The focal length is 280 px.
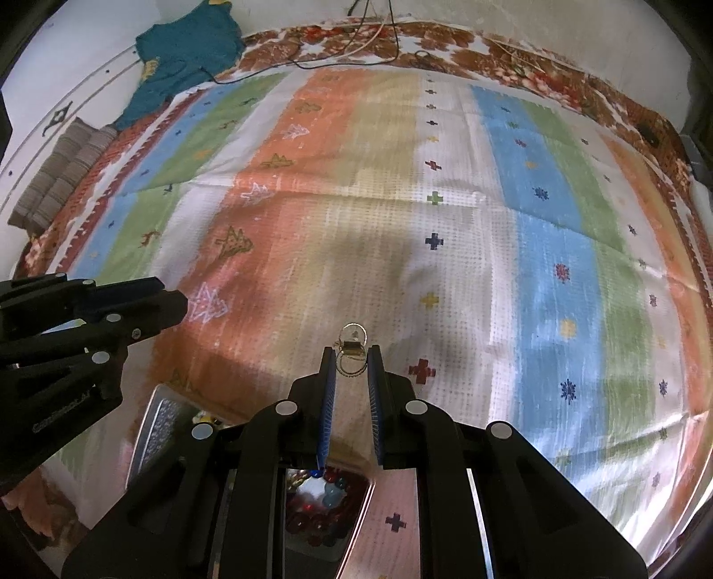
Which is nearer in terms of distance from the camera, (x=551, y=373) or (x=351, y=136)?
(x=551, y=373)

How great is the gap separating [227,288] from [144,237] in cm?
16.9

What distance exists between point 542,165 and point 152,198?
1.832 feet

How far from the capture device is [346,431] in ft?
0.582

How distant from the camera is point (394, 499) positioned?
0.144 m

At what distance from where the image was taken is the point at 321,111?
0.355m

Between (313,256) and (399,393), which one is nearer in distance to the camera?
(399,393)

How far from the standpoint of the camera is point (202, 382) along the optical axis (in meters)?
0.193

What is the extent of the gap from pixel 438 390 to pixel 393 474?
0.068 meters

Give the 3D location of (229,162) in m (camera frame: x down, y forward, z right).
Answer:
(-0.173, 0.312, -0.170)

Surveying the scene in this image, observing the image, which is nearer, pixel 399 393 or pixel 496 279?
pixel 399 393

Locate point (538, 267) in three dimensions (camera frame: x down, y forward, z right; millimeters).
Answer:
(-23, 220, 175)

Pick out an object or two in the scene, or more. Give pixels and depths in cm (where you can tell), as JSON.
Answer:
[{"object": "striped folded cloth", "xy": [63, 174]}, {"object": "clasp", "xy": [351, 345], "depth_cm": 12.7}]

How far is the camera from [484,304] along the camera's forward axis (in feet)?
0.685

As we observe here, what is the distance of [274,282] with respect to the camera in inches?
9.16

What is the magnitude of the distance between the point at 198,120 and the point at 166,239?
0.317 m

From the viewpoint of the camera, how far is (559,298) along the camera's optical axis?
0.207 metres

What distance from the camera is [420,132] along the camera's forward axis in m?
0.317
